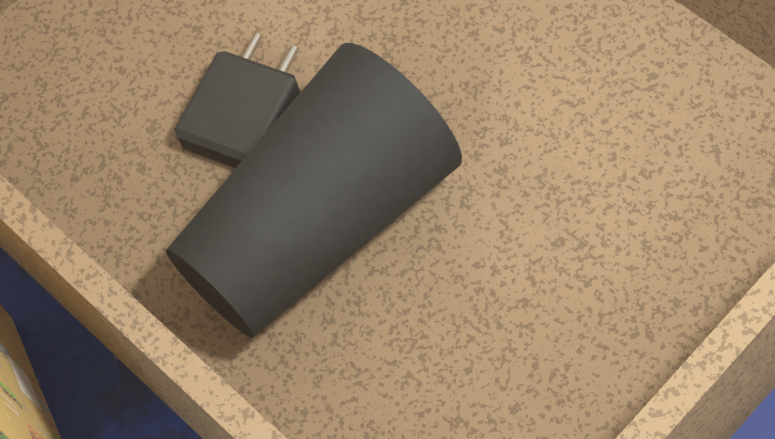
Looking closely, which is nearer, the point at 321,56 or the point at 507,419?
the point at 507,419

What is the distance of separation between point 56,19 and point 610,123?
26.8 centimetres

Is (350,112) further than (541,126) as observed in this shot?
No

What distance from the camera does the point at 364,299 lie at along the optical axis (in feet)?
2.190

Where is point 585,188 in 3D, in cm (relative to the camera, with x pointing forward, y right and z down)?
(67.7, 8.6, -1.3)

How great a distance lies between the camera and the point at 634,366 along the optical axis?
25.24 inches

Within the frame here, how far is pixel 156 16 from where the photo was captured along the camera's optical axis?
741mm

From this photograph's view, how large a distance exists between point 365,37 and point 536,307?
0.156 meters

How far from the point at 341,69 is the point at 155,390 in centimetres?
15.3

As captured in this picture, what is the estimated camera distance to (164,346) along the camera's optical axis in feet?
1.776

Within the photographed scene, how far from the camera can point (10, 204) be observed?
57.2cm

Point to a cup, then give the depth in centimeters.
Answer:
[315, 188], 62.1 centimeters

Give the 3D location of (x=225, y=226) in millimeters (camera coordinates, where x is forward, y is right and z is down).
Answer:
(619, -64, 3)

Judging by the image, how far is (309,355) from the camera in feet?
2.164

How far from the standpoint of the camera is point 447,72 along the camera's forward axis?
0.710 m

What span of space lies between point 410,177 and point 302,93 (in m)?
0.058

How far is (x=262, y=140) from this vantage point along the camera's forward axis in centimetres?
64.1
